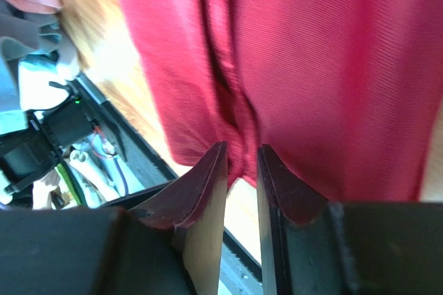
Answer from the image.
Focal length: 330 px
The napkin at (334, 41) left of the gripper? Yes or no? No.
